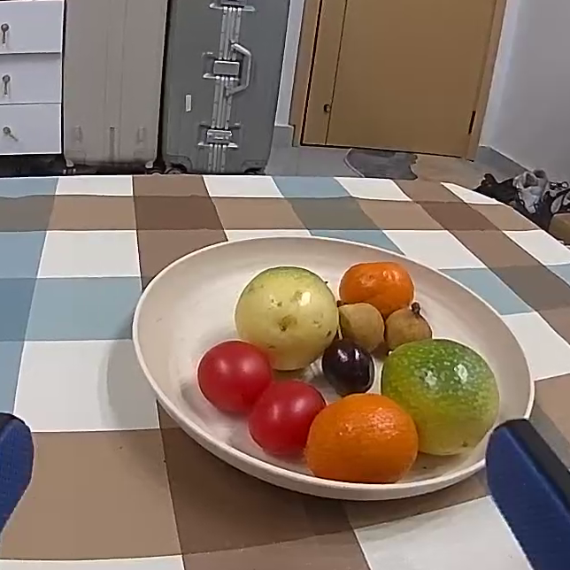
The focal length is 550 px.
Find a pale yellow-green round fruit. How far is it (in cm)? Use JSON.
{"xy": [287, 318], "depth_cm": 23.6}
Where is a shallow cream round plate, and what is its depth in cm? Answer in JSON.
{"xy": [504, 353], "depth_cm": 26.7}
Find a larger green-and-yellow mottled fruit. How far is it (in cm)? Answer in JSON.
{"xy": [439, 384], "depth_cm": 19.9}
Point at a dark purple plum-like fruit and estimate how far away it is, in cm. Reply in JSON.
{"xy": [349, 366], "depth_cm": 24.2}
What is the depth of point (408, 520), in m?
0.19
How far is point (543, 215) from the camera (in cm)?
164.1
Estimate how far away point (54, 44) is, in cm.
139.1
